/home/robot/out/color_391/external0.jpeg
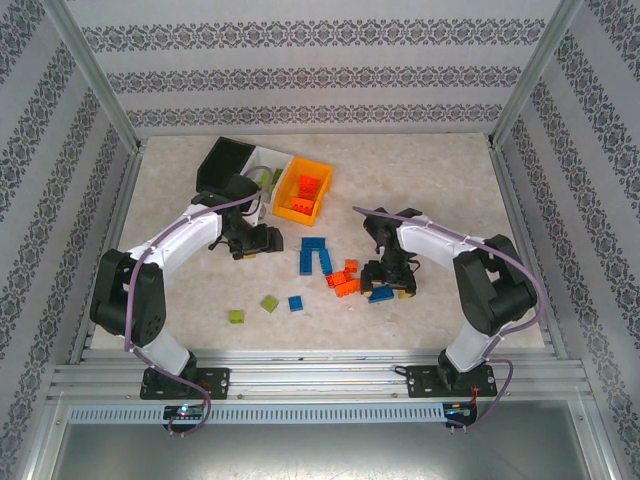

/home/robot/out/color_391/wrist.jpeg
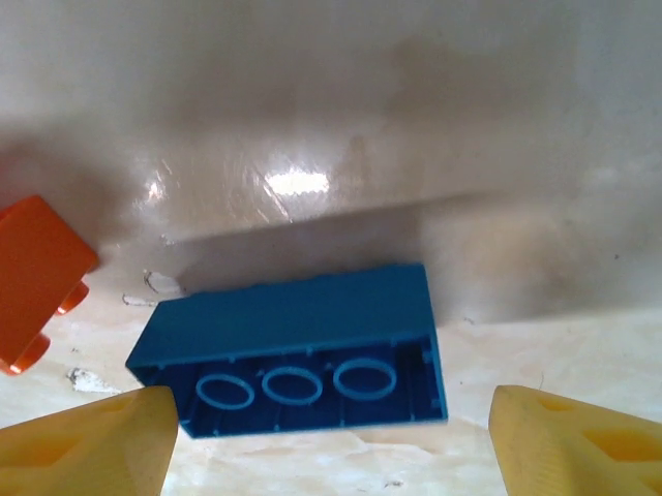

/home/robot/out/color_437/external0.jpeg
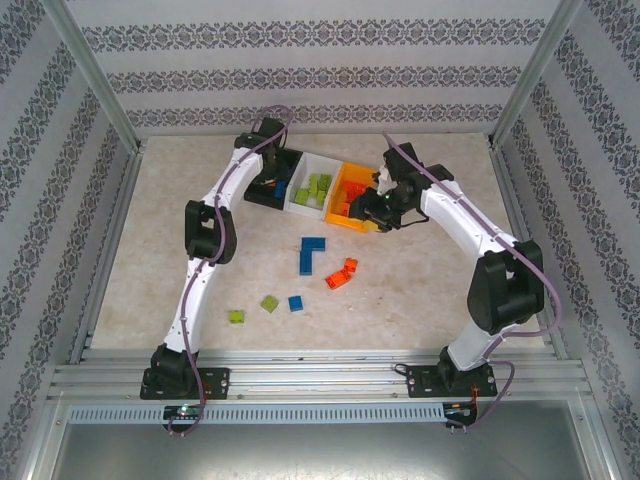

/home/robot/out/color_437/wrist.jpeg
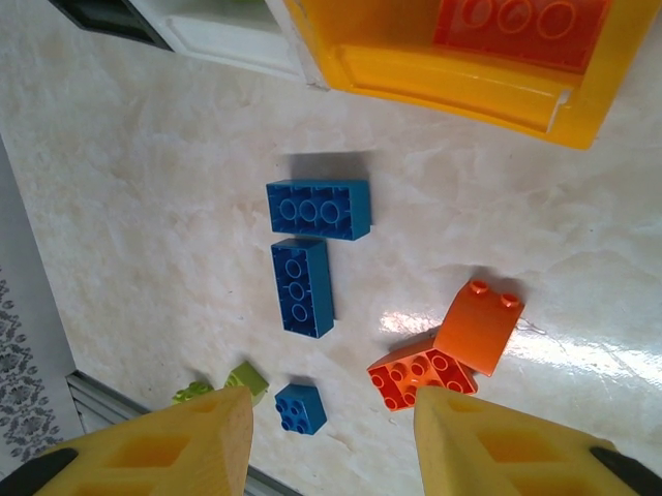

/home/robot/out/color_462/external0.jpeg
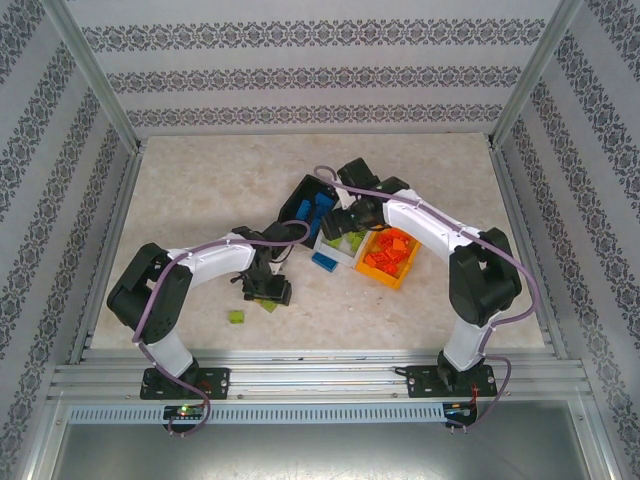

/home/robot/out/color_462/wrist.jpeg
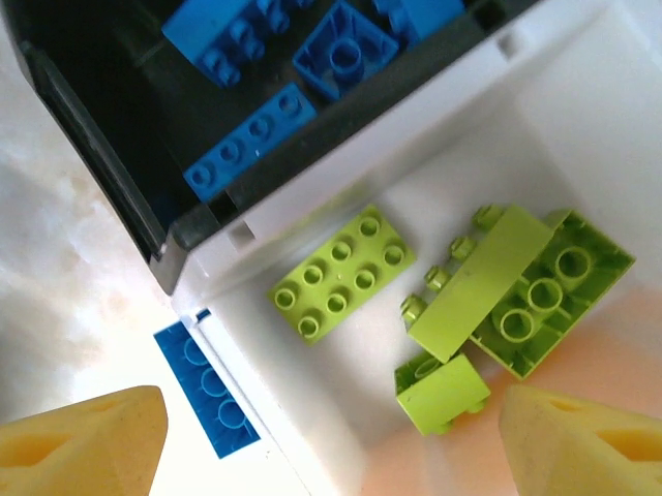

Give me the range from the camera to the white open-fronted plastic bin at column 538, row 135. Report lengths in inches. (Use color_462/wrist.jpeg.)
Approx. 7 inches

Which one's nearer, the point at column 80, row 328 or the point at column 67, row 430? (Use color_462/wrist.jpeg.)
The point at column 67, row 430

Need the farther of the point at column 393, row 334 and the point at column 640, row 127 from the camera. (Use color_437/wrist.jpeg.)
The point at column 393, row 334

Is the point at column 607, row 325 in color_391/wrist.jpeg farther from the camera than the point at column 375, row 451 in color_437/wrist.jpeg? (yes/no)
No

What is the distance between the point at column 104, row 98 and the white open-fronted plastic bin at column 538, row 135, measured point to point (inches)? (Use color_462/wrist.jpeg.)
Approx. 8 inches

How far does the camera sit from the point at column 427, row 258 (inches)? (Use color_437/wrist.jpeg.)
Approx. 9 inches

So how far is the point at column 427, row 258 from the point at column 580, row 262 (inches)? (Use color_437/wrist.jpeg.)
Approx. 3 inches

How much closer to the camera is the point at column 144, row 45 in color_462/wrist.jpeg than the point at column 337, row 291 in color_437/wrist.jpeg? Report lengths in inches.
3 inches

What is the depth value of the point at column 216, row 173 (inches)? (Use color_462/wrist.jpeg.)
Approx. 7 inches

